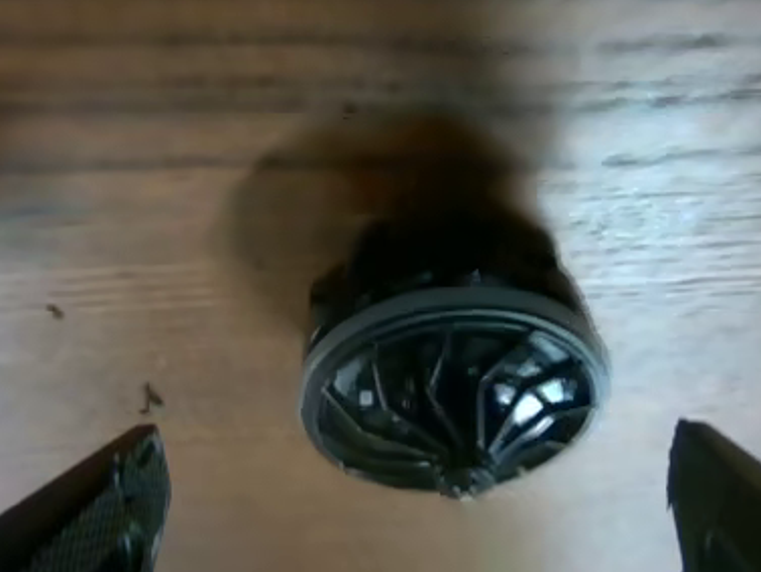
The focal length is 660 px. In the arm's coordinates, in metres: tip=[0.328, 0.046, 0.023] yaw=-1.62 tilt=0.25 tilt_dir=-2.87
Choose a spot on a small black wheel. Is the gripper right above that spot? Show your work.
Small black wheel: pixel (449, 372)
Where the gripper would land: (396, 411)
Gap right in the picture ≈ 0.008 m
Gap up in the picture ≈ 0.006 m
Picture right, in the arm's axes = (cos(yaw), sin(yaw)) = (cos(-1.62), sin(-1.62)) = (-0.049, -0.999)
Picture up, in the arm's axes = (-sin(yaw), cos(yaw)) = (0.999, -0.049)
Move = gap right × picture right + gap up × picture up = 0.008 × (-0.049, -0.999) + 0.006 × (0.999, -0.049) = (0.006, -0.008) m
New position = tip + move = (0.328, 0.046) + (0.006, -0.008) = (0.334, 0.038) m
Length of the move = √(0.006² + (-0.008)²) = 0.010 m
Lined up (within 0.02 m)? 0.010 < 0.02, so yes
